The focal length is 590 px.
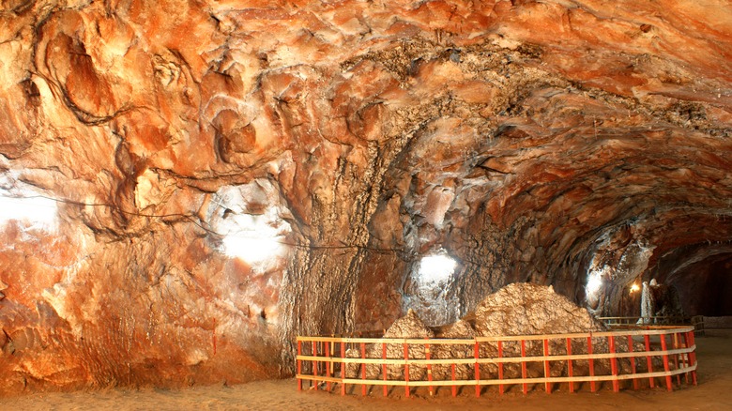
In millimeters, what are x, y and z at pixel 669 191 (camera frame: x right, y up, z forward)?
(9717, 436, 18781)

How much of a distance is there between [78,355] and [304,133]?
554cm

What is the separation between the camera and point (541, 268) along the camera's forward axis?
21.8m

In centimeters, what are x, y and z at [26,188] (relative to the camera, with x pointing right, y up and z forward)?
(-522, 27, 902)

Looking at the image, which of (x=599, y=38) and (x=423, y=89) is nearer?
(x=599, y=38)

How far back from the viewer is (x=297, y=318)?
466 inches

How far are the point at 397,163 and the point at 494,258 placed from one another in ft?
21.7

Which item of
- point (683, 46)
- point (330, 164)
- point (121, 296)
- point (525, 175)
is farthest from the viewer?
point (525, 175)

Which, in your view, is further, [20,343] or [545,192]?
[545,192]

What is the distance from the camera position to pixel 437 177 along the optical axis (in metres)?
15.1

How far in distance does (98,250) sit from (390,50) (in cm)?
586

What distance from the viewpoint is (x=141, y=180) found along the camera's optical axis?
1014cm

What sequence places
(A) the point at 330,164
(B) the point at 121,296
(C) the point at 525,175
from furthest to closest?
(C) the point at 525,175 → (A) the point at 330,164 → (B) the point at 121,296

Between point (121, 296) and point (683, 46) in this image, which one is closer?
point (683, 46)

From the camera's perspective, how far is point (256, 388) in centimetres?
1004

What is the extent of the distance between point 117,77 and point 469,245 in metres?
11.3

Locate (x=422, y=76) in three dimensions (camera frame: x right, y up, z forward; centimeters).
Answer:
(105, 239, 1086)

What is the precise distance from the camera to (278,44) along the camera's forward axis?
967 cm

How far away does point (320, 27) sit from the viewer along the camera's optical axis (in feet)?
30.2

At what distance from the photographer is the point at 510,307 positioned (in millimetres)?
10000

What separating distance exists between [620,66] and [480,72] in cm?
235

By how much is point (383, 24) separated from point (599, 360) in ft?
21.0

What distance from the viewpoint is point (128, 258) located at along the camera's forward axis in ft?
32.2
